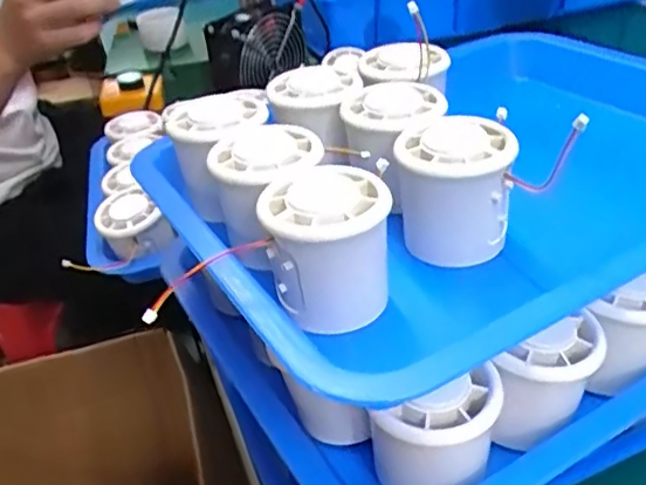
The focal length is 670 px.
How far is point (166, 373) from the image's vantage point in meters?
0.991

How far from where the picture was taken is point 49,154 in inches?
43.08

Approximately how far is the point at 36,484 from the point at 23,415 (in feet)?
0.525

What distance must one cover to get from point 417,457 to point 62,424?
2.848 ft

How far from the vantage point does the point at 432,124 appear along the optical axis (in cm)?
34.1

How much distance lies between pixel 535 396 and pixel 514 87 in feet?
0.960

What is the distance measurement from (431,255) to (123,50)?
2.537 ft

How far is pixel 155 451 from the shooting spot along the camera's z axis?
1.090m

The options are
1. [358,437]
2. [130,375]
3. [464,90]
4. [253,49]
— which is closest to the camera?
[358,437]

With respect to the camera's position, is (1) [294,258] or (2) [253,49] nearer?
(1) [294,258]

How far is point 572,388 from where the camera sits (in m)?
0.298

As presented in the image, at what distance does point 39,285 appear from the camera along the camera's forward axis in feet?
3.384

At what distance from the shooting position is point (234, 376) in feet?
1.181

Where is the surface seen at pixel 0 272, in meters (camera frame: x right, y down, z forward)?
(-0.483, 0.045, 1.002)

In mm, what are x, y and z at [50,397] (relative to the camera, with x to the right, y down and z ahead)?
(-396, 226, 973)

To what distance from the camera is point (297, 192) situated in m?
0.293

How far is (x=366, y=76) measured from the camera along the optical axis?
1.384 feet

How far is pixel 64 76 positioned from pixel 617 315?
1.880 m

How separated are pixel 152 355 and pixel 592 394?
74.8cm

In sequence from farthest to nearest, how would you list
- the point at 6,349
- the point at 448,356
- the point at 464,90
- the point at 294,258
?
the point at 6,349, the point at 464,90, the point at 294,258, the point at 448,356

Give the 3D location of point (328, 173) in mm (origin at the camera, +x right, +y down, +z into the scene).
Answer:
(2, -32, 309)

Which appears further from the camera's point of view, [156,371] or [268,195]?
[156,371]
